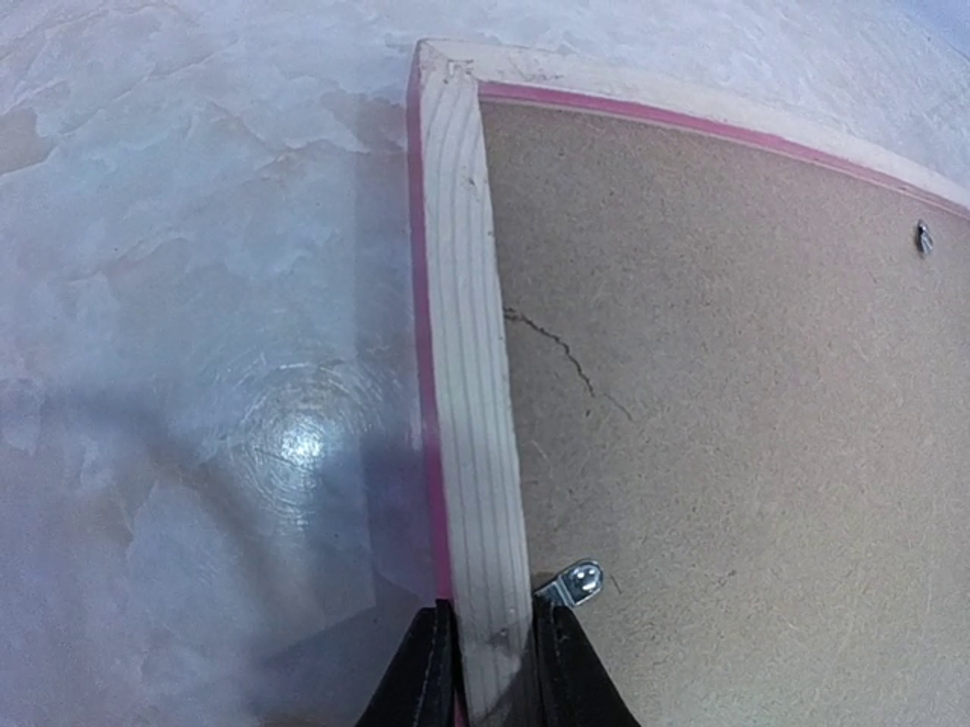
the small silver turn clip @ [572, 582] from fingertips, gripper axes (cm; count left and up and forward as positive):
[-1.7, 0.0, 1.2]
